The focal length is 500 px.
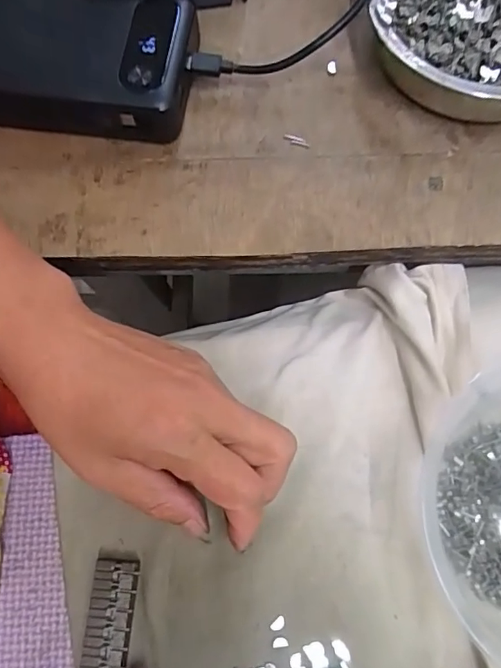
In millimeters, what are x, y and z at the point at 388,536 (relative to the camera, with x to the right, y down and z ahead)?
(66, 97, 226)

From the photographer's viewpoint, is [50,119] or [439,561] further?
[50,119]

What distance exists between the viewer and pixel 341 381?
24.8 centimetres

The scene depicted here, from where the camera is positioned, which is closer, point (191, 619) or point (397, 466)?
point (191, 619)

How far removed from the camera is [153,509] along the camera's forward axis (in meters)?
0.205

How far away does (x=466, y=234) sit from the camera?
0.806ft

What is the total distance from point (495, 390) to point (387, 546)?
9.4 centimetres

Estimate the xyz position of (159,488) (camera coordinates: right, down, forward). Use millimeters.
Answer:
(-39, 67, 205)

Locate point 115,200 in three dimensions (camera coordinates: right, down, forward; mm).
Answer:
(-68, -65, 261)

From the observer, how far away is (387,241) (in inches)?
9.70

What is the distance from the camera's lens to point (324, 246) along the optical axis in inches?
9.69

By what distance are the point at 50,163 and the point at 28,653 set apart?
241 millimetres

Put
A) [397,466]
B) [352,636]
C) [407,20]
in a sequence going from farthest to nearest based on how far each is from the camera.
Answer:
1. [407,20]
2. [397,466]
3. [352,636]

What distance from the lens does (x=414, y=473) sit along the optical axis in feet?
0.777

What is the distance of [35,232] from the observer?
0.259 meters

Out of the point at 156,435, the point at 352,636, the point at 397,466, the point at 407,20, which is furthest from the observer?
the point at 407,20

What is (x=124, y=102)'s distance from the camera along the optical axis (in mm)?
254

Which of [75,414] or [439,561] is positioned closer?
[75,414]

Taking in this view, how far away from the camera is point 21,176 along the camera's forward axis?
0.890 ft

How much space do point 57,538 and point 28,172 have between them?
0.613 feet

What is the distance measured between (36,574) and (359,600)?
15.3 cm

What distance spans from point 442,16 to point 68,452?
270 mm
